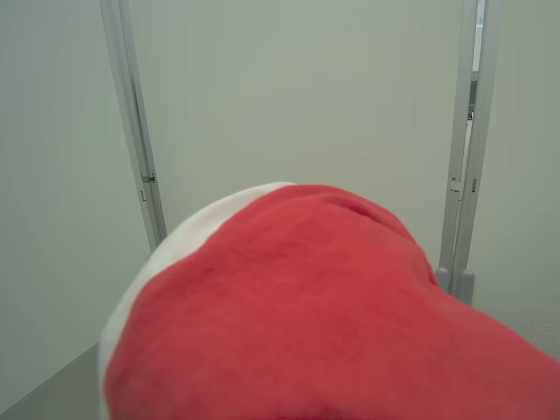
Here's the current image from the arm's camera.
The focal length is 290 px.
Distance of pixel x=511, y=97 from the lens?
Roughly 0.607 meters

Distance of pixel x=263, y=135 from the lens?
Roughly 0.864 meters

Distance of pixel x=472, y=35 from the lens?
Roughly 0.606 meters

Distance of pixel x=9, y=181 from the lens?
Roughly 0.633 meters

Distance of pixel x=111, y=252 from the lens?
Roughly 0.866 meters

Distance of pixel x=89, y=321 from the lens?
Roughly 0.816 meters

